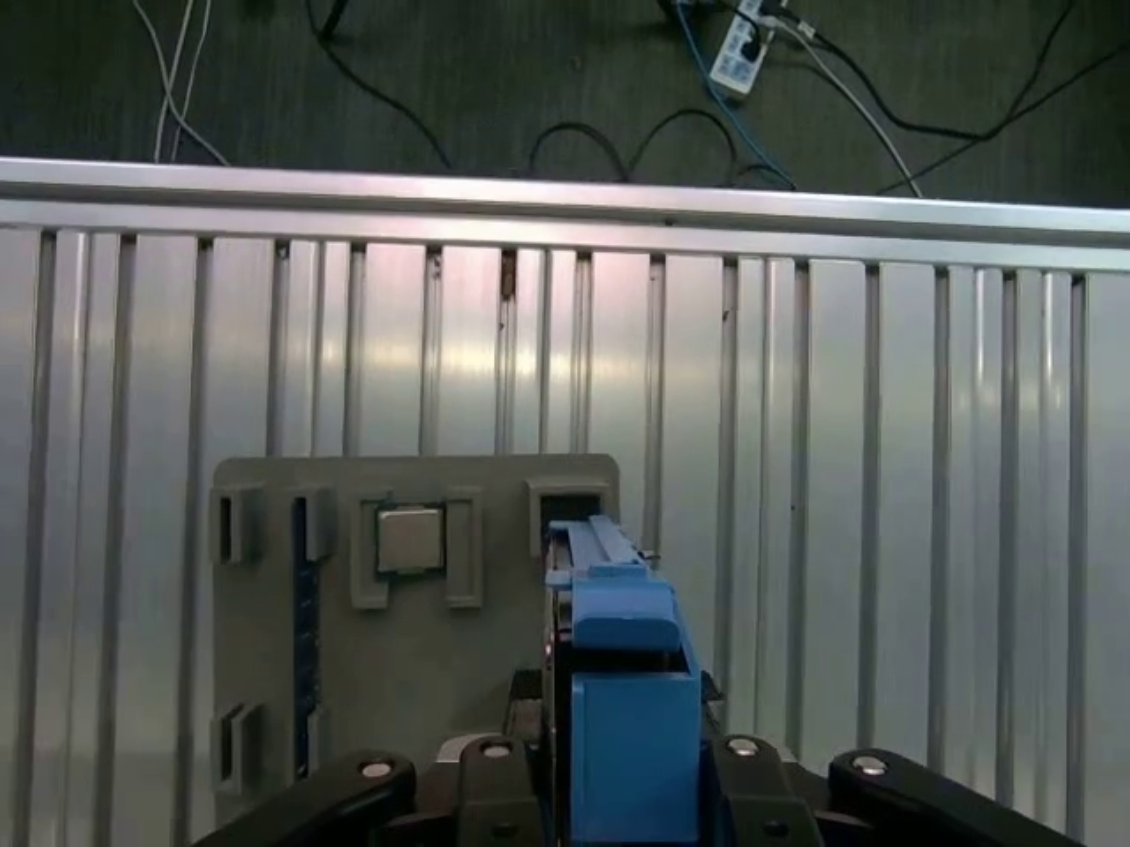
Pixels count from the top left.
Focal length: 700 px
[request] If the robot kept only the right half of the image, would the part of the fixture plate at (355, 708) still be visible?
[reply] no
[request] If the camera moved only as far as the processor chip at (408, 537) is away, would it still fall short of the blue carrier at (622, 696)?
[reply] no
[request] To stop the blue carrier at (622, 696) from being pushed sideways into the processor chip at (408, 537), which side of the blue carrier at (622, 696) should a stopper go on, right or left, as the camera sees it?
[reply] left
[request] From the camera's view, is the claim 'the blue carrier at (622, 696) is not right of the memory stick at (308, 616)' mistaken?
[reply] yes
